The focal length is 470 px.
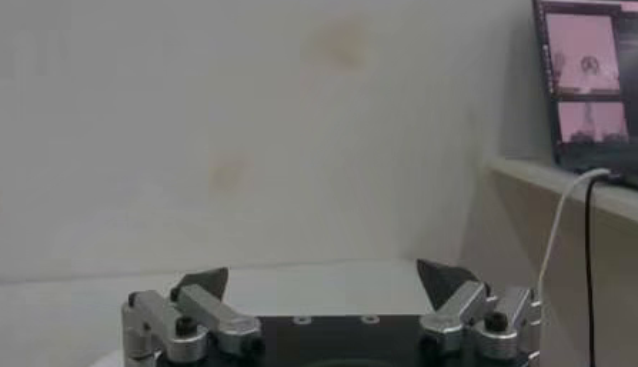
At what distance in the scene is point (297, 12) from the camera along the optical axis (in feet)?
2.058

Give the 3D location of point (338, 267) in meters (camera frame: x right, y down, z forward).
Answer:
(0.028, 0.121, 0.690)

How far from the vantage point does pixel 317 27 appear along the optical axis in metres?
0.637

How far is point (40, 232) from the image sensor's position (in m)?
0.617

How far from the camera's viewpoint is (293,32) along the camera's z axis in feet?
2.073

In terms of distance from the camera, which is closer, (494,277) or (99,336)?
(99,336)

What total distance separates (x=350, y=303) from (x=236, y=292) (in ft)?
0.485

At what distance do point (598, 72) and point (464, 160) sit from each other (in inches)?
8.66

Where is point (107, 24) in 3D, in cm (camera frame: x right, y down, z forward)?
(-27.0, -20.2, 58.2)

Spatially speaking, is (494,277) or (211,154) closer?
(211,154)

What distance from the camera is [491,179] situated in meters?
0.737

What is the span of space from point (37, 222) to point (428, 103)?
56.8 cm

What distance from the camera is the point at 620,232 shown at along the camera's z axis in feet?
2.484

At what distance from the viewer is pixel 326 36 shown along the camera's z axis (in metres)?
0.642

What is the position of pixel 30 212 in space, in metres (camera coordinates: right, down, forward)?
(-0.382, 0.038, 0.609)

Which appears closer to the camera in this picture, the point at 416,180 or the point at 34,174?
the point at 34,174

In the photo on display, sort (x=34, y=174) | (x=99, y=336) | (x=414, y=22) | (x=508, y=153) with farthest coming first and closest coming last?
1. (x=508, y=153)
2. (x=414, y=22)
3. (x=34, y=174)
4. (x=99, y=336)

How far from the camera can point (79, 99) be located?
1.947ft

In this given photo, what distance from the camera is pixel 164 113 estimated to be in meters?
0.620

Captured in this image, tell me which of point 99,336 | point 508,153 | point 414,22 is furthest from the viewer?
point 508,153

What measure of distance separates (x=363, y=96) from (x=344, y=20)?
10.8cm

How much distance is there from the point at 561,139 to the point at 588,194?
0.459 feet

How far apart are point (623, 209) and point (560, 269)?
29.1 centimetres
